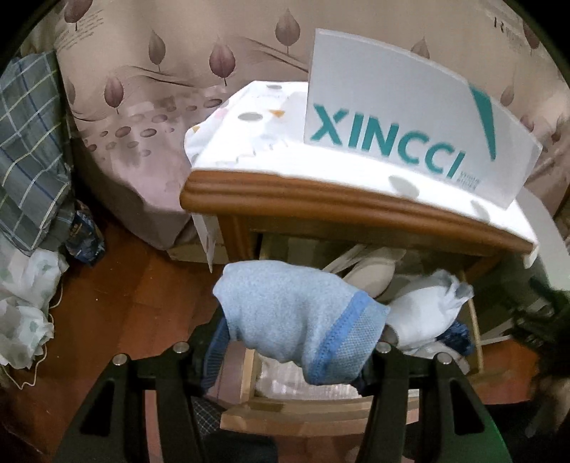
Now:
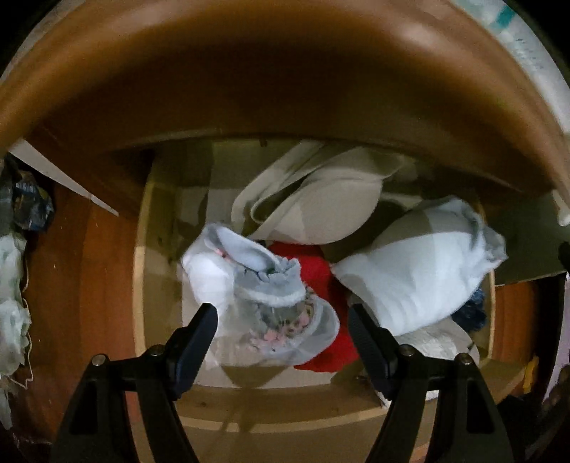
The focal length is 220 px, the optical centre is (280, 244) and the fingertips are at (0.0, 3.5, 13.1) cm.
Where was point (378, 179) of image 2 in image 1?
[392, 263]
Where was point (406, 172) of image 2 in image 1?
[413, 258]
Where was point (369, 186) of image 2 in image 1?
[388, 266]
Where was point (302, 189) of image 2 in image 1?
[355, 268]
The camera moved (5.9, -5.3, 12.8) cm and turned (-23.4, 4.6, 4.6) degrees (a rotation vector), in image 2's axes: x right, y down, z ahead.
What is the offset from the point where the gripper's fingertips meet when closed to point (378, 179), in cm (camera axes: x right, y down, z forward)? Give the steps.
Match in image 1: (392, 263)
Lens distortion: too large to triangulate
Depth ≈ 14.0 cm
Right of the camera ≈ 7.0 cm
Down from the camera ≈ -4.6 cm
From the fingertips = (right, down, depth) - fingertips = (7.0, -4.6, 14.0) - (0.0, 3.5, 13.1) = (7.0, -8.1, 0.9) cm
Between the fingers? no
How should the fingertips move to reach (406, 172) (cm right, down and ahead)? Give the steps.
Match in image 1: (413, 258)
Lens distortion: too large to triangulate
Depth ≈ 26.0 cm
Right of the camera ≈ 17.8 cm
Down from the camera ≈ -10.2 cm
From the fingertips = (right, down, depth) - fingertips = (17.8, -10.2, 26.0) - (0.0, 3.5, 13.1) = (17.8, -13.7, 12.9) cm
Between the fingers? no
